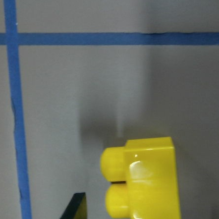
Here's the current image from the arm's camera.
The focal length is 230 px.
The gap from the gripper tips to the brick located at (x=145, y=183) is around 0.4 inches.
